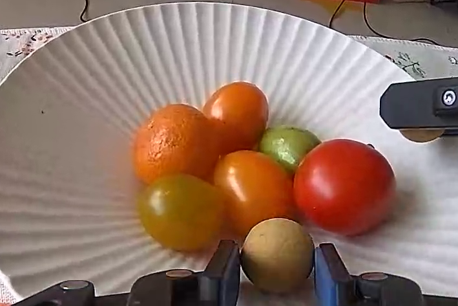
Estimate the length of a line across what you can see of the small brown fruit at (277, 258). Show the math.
Real size ≈ 2.5 cm
Edges: (277, 218), (277, 294)
Apparent size = 294 - 218 = 76 px
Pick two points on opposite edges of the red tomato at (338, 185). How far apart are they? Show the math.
Real size ≈ 3.9 cm
Edges: (293, 177), (395, 197)
Apparent size = √((395 - 293)² + (197 - 177)²) = 104 px
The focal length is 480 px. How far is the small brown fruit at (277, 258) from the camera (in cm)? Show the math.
Depth = focal length · real size / apparent size = 480 · 2.5 / 76 = 15.8 cm
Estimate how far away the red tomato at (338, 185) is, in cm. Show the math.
Depth = focal length · real size / apparent size = 480 · 3.9 / 104 = 18.0 cm
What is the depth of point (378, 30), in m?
1.095
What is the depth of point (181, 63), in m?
0.239
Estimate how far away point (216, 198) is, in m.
0.175
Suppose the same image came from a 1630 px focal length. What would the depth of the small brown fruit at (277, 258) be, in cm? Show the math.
Depth = focal length · real size / apparent size = 1630 · 2.5 / 76 = 53.6 cm
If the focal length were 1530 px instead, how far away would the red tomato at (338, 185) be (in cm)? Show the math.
Depth = focal length · real size / apparent size = 1530 · 3.9 / 104 = 57.4 cm
